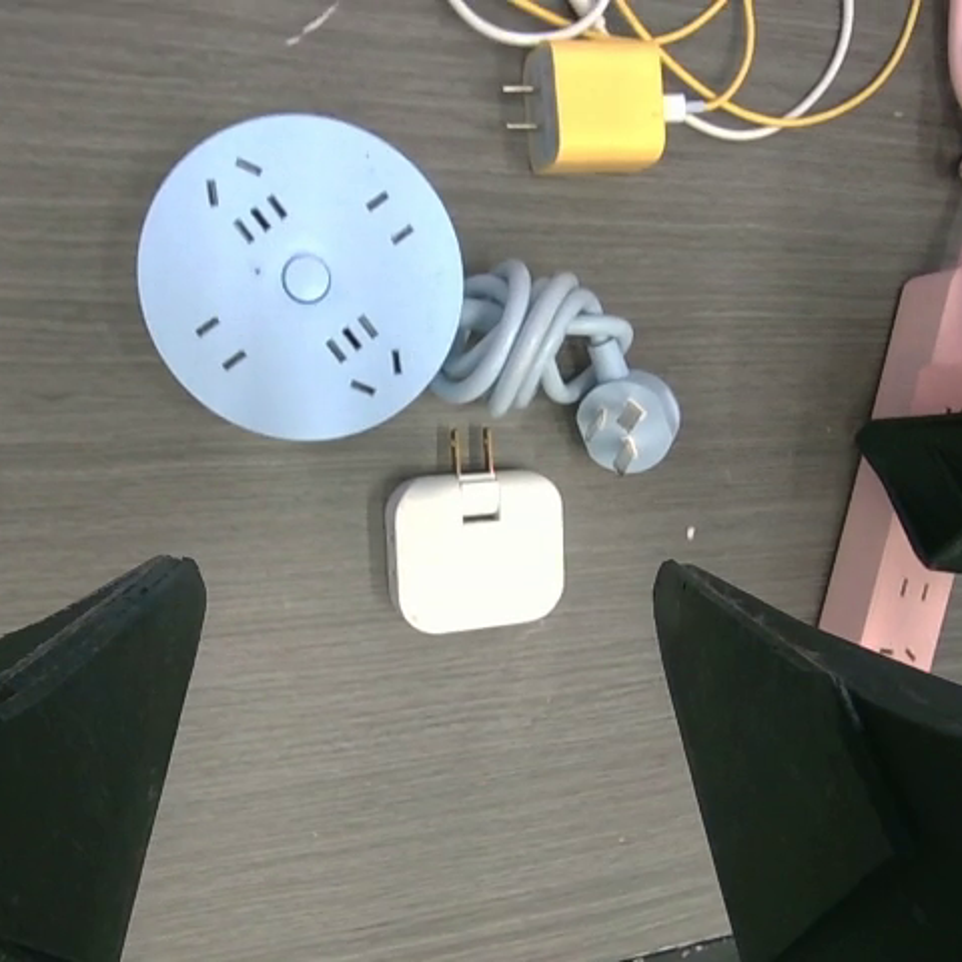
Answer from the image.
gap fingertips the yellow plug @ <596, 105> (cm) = 20
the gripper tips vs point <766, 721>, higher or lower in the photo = higher
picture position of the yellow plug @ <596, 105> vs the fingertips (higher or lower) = higher
